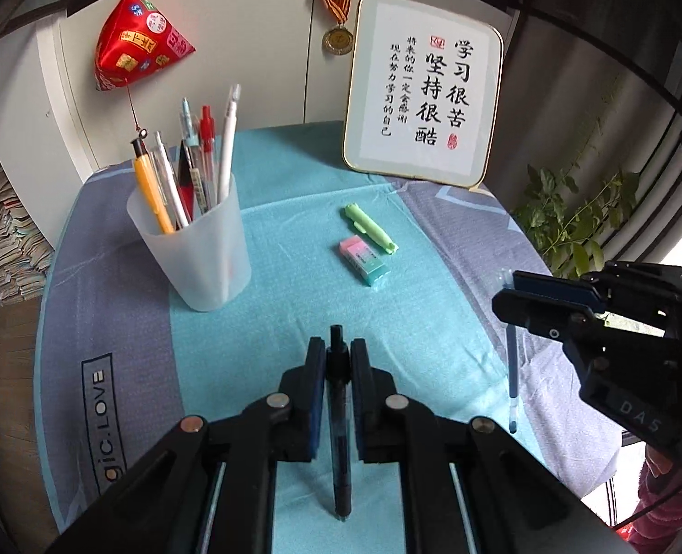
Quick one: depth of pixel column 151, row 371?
Approx. 6.7 inches
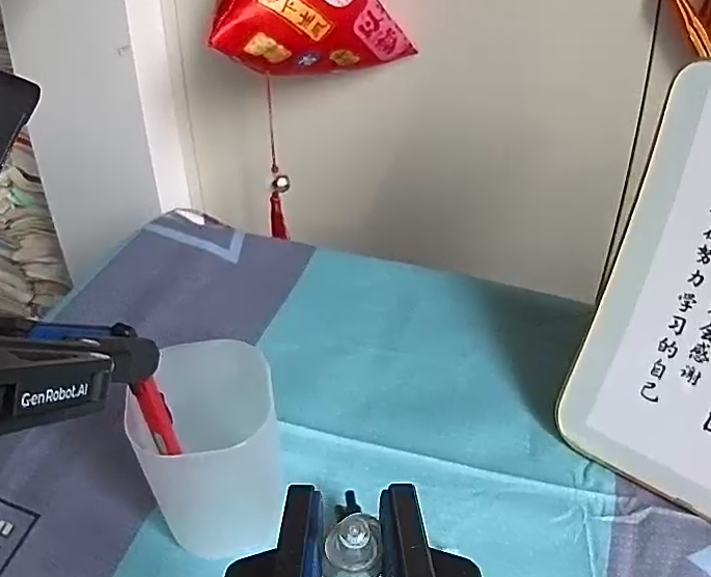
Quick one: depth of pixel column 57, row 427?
Approx. 15.0 inches
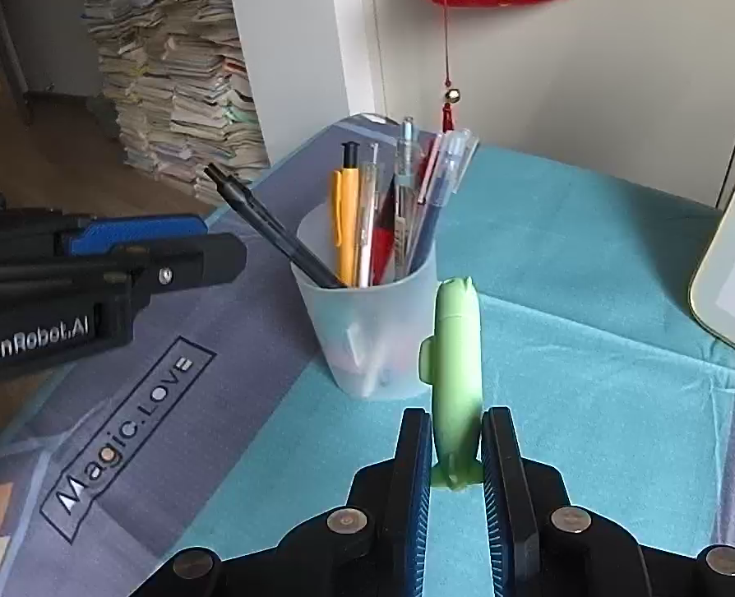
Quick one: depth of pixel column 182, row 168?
Approx. 55.9 inches
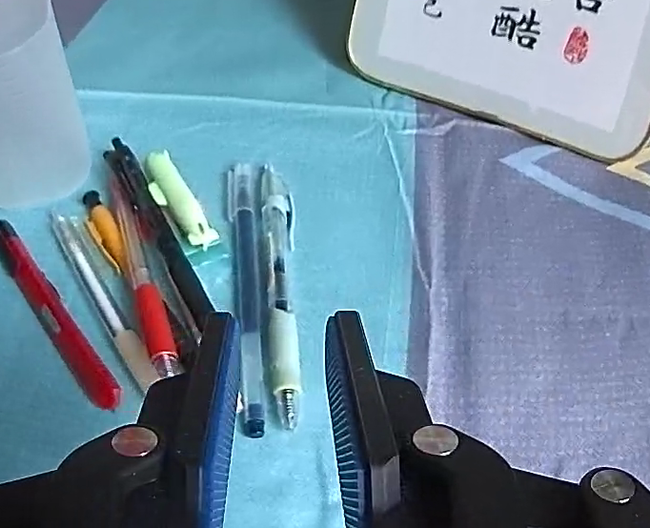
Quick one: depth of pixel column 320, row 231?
Approx. 11.2 inches
